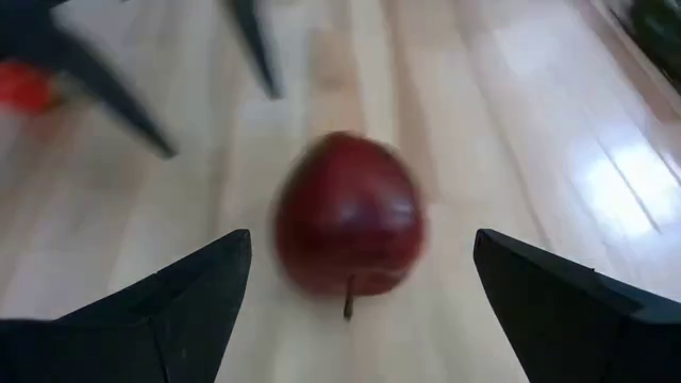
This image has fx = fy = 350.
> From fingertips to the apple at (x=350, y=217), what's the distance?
2.4 cm
